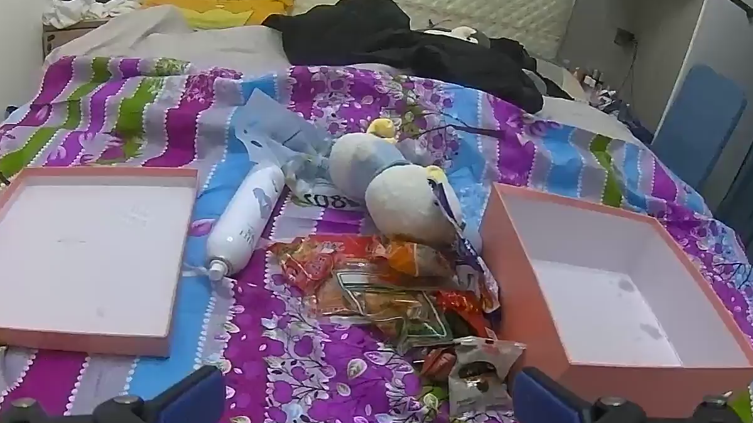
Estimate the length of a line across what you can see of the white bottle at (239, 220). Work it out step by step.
True span ≈ 5.7 cm
Endpoints: (222, 212), (262, 231)
Span in the image = sqrt((262 - 222)^2 + (231 - 212)^2) = 44 px
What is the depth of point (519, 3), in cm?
184.0
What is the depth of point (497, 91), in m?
1.029
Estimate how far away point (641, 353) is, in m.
0.578
